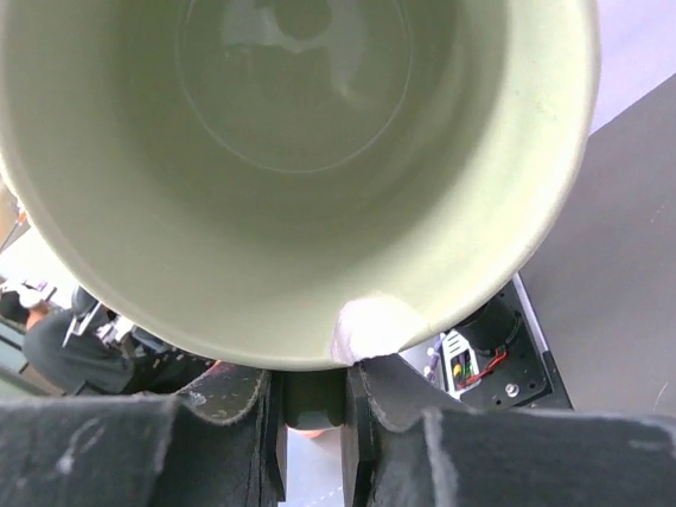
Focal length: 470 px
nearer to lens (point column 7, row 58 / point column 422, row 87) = Point column 7, row 58.
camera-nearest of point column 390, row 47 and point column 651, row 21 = Point column 390, row 47.
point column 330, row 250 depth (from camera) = 117 mm.
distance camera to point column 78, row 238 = 85 mm.
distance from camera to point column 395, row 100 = 129 mm.
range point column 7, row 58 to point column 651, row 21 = 765 mm.
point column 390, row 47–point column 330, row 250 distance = 58 mm.
